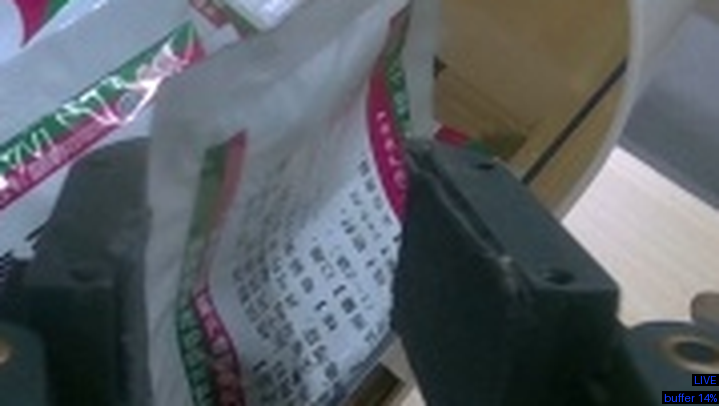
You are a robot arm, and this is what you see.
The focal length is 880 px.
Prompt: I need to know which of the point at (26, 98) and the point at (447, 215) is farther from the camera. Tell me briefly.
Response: The point at (26, 98) sits farther back.

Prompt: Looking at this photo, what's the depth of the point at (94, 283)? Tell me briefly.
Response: 0.070 m.

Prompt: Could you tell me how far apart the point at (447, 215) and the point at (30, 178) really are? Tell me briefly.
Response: About 0.057 m, straight-line.

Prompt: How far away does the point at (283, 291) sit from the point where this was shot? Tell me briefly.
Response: It's roughly 0.107 m from the lens.

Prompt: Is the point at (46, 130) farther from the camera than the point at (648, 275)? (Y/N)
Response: N

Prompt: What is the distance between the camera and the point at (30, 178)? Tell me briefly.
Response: It's 0.112 m away.

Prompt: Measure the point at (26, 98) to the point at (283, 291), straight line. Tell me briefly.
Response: 0.044 m

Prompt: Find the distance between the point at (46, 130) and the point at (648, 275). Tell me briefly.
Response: I'd say 0.358 m.

